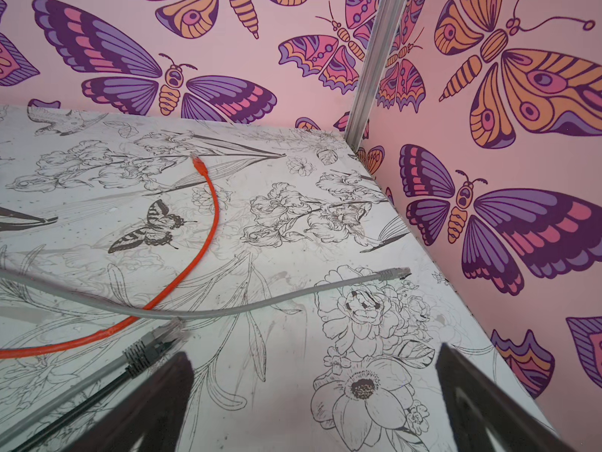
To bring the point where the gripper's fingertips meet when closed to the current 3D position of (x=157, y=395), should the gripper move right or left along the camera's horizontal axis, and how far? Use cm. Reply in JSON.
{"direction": "left", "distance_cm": 4.6}

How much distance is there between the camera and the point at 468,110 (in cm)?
34.7

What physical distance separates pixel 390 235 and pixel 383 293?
0.107 m

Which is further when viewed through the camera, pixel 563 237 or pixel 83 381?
pixel 563 237

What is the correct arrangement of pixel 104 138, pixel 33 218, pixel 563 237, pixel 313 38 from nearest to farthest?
pixel 563 237 → pixel 33 218 → pixel 104 138 → pixel 313 38

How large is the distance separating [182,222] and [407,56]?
47.4 centimetres

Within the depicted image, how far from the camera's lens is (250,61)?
498 millimetres

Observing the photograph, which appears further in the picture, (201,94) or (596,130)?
(201,94)

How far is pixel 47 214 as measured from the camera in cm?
30.5

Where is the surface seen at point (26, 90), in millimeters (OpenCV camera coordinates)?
(-464, -216, 452)

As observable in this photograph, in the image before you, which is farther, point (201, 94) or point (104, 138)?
point (201, 94)

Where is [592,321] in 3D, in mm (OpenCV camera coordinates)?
(283, 87, 234)

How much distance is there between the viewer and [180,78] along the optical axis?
1.608 ft

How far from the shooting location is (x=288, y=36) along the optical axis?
485 millimetres

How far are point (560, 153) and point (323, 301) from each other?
0.289 m

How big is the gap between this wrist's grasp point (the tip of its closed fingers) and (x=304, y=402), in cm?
15.0

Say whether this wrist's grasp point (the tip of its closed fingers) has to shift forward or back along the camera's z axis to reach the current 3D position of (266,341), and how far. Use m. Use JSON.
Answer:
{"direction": "forward", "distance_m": 0.151}

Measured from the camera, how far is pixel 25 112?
0.439 meters

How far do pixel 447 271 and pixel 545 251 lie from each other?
142mm

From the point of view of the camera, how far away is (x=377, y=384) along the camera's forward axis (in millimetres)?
234

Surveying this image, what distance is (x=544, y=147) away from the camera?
0.860 feet

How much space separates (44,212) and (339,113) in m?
0.544

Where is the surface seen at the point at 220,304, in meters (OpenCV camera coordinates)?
(-0.081, 0.074, 0.265)

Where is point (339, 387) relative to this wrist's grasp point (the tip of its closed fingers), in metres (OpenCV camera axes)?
(0.030, 0.086, 0.132)

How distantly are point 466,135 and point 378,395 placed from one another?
33.7cm

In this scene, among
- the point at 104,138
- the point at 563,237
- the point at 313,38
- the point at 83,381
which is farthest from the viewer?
the point at 313,38

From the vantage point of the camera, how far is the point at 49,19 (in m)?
0.405
